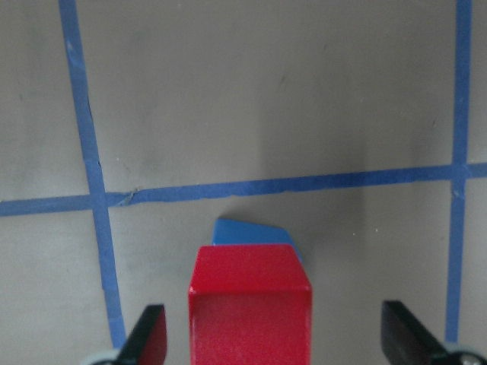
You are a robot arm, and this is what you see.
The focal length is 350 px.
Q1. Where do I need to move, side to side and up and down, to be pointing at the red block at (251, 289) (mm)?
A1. 9 millimeters to the left; 17 millimeters up

